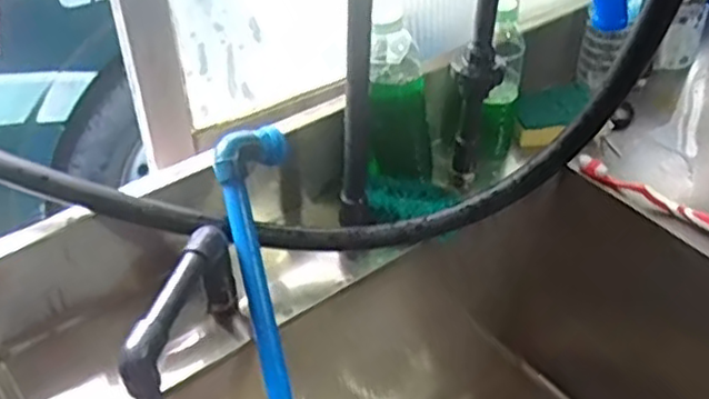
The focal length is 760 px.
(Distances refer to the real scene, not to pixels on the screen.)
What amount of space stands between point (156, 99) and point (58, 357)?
262mm

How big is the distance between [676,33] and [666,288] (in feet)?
1.094

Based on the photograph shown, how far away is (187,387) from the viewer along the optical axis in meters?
0.647

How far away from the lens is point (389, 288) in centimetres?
109.0

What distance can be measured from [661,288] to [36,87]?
1022mm

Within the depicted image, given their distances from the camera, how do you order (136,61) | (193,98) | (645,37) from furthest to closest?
1. (193,98)
2. (136,61)
3. (645,37)

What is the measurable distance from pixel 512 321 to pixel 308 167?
0.412 meters

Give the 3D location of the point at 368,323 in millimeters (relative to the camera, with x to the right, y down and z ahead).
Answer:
(21, 183, 1115)

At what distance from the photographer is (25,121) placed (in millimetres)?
1284

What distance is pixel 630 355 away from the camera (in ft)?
3.001

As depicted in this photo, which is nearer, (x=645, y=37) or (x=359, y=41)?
(x=645, y=37)

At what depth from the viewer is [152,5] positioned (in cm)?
70.3

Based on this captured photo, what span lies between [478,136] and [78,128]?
92.6cm

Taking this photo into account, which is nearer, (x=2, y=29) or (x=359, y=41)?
(x=359, y=41)

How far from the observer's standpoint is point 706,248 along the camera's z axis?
735 millimetres

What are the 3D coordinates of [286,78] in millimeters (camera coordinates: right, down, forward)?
(-76, -135, 846)

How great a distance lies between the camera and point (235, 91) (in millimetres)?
830

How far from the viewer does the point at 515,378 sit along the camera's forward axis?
3.310 ft

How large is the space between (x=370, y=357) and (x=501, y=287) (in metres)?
0.251

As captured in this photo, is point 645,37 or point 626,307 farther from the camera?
point 626,307

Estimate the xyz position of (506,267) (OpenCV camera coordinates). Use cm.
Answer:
(19.1, 8.5, 94.6)

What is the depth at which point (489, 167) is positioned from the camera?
2.792 feet

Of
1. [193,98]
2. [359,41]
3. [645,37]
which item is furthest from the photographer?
[193,98]
